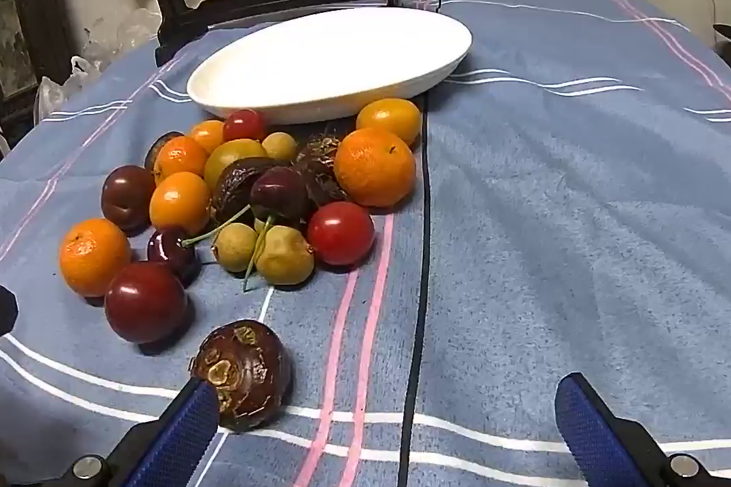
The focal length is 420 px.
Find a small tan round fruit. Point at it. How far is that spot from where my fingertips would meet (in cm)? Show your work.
Where the fingertips would meet: pixel (392, 375), depth ≈ 12.9 cm
Small tan round fruit: pixel (234, 244), depth ≈ 18.8 cm
Forward = object depth − fingertip depth = 18.8 − 12.9 = 5.9 cm
Right of the fingertips ≈ -7.4 cm
Down from the fingertips ≈ -4.4 cm
Distance = √(forward² + right² + down²) = √(5.9² + (-7.4)² + (-4.4)²) = 10.4 cm
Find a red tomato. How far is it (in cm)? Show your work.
Position in the image: (339, 229)
Edges: (314, 250), (369, 215)
Size in the image = √((369 − 314)² + (250 − 215)²) = 65 px
True size ≈ 2.9 cm
Distance = focal length × true size / size in the image = 420 × 2.9 / 65 = 18.7 cm
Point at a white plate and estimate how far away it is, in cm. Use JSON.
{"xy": [317, 66], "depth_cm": 37.1}
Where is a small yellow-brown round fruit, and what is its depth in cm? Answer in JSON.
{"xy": [396, 116], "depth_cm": 24.4}
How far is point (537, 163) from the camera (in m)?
0.232
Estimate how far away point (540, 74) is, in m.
0.335
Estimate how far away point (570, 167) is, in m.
0.232
